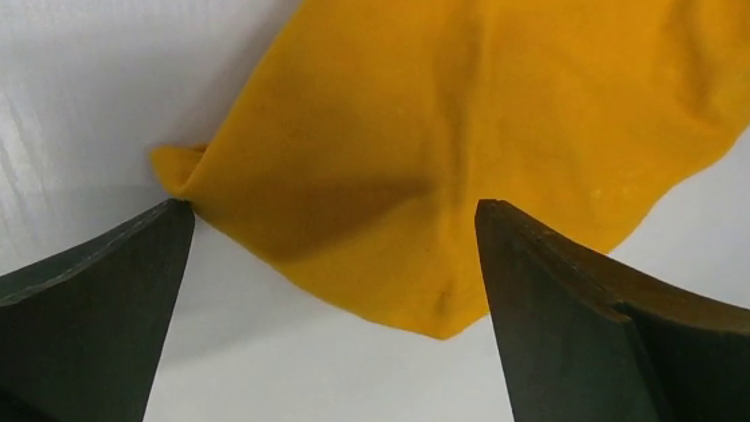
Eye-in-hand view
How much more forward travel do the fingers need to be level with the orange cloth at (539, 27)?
56 millimeters

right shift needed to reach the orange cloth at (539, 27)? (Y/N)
Y

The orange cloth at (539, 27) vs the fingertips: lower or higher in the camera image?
higher

